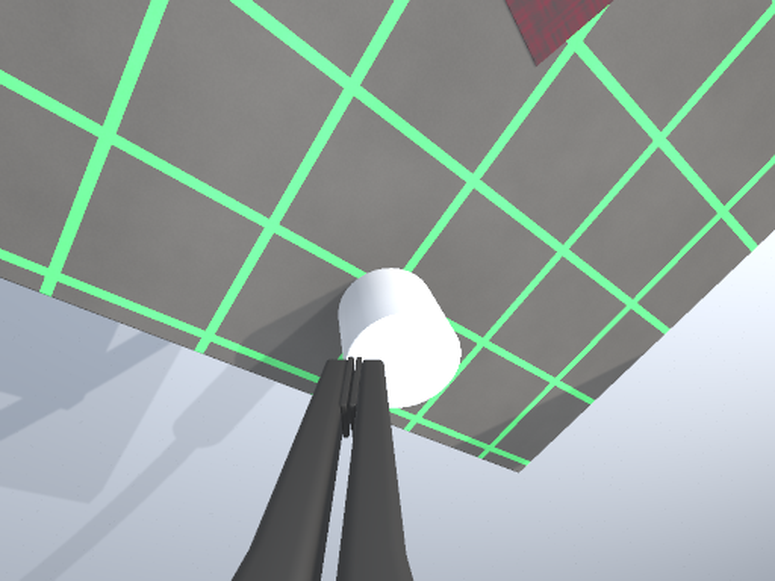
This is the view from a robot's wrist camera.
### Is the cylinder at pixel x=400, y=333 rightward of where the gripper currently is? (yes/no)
Yes

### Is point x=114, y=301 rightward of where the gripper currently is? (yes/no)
No

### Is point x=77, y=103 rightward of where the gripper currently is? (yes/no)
No

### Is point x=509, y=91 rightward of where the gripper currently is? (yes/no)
Yes

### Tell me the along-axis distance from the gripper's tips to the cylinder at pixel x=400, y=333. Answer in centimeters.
Approximately 2.7 centimeters

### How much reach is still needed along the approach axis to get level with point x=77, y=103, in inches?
Approximately 1.9 inches

